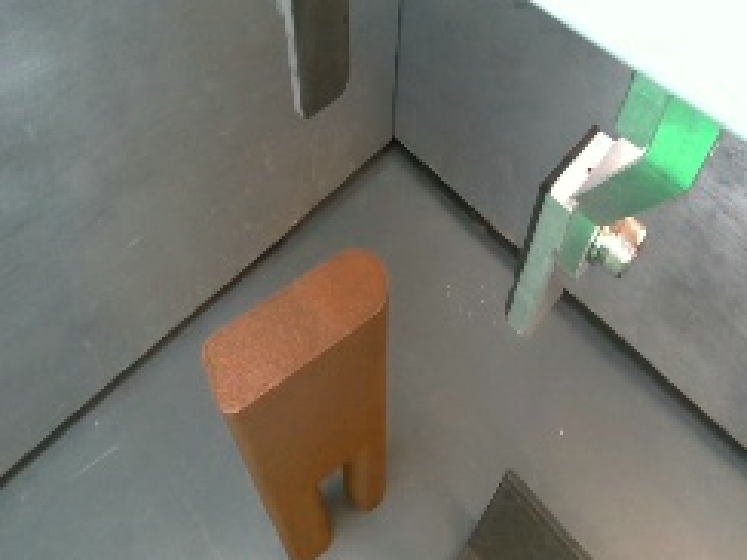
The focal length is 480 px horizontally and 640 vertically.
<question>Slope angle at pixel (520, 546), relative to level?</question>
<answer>About 50 degrees.</answer>
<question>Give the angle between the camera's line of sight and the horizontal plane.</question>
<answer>About 53 degrees.</answer>
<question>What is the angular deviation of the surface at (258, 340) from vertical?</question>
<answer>About 86 degrees.</answer>
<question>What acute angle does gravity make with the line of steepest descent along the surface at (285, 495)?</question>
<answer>About 0 degrees.</answer>
